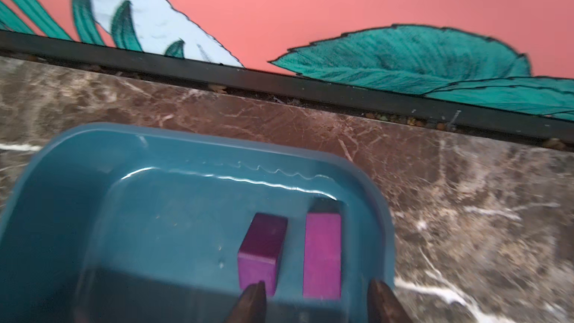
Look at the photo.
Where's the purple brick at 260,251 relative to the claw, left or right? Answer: left
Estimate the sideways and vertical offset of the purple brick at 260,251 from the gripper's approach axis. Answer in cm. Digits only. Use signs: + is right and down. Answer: -4.0, 5.4
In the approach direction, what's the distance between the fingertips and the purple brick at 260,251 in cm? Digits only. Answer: 7.2
